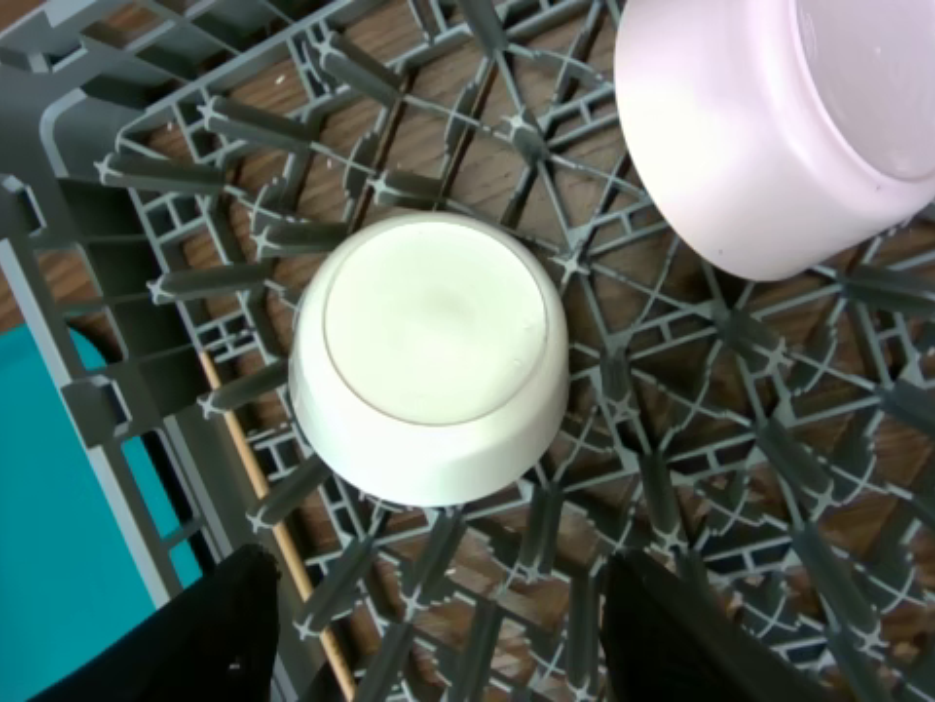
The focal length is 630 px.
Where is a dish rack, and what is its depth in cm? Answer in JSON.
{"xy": [854, 387], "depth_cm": 27.5}
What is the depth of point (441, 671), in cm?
33.7
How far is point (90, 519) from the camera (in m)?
0.401
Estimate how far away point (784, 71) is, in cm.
16.3
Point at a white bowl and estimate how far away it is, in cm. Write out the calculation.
Location: (429, 379)
Endpoints: (429, 215), (429, 506)
Size in the image = 506 - 215 = 291 px
Actual size: about 11.0 cm
Depth = focal length * actual size / size in the image = 630 * 11.0 / 291 = 23.8 cm
